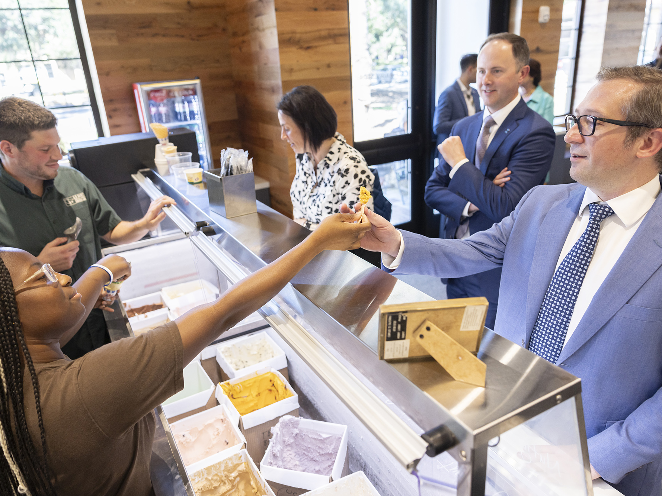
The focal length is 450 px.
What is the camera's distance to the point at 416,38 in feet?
16.1

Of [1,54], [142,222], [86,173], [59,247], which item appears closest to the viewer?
[59,247]

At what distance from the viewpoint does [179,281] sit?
8.69ft

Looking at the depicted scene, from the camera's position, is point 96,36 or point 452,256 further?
point 96,36

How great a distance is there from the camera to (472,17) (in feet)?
15.4

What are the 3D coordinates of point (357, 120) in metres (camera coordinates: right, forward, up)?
(0.29, 4.90, 1.40)

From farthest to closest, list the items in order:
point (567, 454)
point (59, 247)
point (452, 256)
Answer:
point (59, 247)
point (452, 256)
point (567, 454)

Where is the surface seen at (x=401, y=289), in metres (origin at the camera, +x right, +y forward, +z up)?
(0.17, 1.11, -0.10)

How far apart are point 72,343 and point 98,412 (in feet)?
5.34

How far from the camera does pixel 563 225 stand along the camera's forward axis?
1.42m

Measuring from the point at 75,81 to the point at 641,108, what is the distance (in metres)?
4.87

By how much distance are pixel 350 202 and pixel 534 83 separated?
294 centimetres

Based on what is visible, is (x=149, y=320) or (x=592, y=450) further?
(x=149, y=320)

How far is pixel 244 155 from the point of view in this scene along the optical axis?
1.77 meters

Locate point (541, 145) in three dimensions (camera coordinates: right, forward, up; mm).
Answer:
(1055, 2274, 515)

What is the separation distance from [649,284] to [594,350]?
23cm

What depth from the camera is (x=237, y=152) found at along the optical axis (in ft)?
5.80

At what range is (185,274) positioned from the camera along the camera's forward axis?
2.67m

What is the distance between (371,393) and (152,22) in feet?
15.6

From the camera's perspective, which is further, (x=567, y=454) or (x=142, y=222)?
(x=142, y=222)

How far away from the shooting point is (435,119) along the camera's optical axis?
452cm

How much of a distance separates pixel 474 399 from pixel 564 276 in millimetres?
781

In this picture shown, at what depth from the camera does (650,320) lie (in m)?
1.19
